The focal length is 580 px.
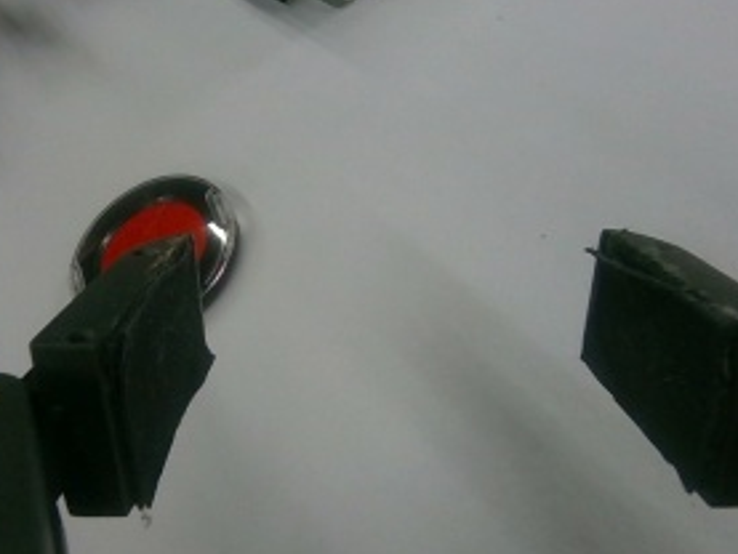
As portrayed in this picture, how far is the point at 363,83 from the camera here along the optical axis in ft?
0.719

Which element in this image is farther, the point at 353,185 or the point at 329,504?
the point at 353,185

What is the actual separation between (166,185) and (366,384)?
0.107m

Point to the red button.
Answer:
[158,235]

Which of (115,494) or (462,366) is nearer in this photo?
(115,494)

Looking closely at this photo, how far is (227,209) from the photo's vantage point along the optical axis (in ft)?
0.644

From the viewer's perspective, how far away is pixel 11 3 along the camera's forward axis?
33.5 centimetres

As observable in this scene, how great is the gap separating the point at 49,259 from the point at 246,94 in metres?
0.100

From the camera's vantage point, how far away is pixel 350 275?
0.583 ft

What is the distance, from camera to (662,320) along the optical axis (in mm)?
84

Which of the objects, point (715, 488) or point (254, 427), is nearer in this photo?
point (715, 488)

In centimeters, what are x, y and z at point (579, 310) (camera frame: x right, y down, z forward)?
(5.5, 0.9, 15.3)

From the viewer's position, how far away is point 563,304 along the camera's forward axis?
0.155 metres

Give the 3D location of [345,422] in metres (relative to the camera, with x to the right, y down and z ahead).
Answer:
(-0.006, 0.039, 0.155)

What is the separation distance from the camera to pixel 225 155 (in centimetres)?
22.0

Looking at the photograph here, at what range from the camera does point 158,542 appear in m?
0.151

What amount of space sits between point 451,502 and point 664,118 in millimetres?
129
